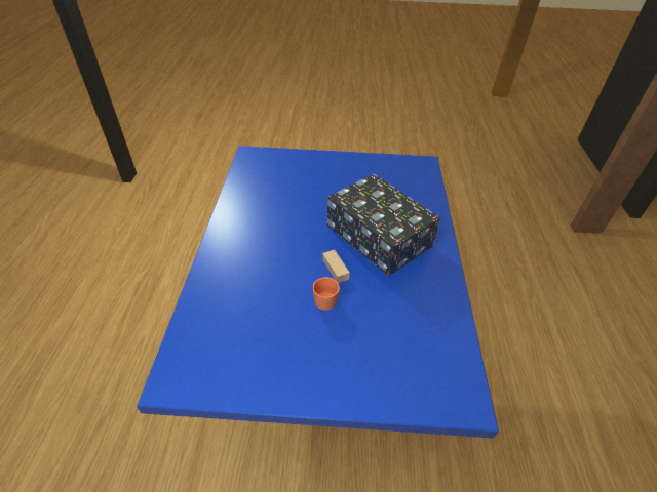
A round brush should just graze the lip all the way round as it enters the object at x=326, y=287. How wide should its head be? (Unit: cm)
4.7 centimetres
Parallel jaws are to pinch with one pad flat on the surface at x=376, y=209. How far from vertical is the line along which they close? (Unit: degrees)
0 degrees
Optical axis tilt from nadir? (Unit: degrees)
45 degrees
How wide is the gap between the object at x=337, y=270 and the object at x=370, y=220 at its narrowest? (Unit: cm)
5.2 centimetres
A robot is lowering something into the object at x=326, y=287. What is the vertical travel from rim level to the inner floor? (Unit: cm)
4.0 centimetres
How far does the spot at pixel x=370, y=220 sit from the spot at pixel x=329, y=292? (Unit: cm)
17.2 centimetres
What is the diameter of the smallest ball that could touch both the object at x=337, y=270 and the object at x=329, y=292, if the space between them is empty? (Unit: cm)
2.8 centimetres
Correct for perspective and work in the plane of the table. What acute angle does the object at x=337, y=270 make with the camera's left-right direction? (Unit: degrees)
65 degrees
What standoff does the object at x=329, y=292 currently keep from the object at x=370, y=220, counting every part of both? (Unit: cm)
11.9 centimetres
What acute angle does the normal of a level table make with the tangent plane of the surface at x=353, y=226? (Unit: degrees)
0 degrees
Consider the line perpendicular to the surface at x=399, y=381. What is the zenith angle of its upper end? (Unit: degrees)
0 degrees
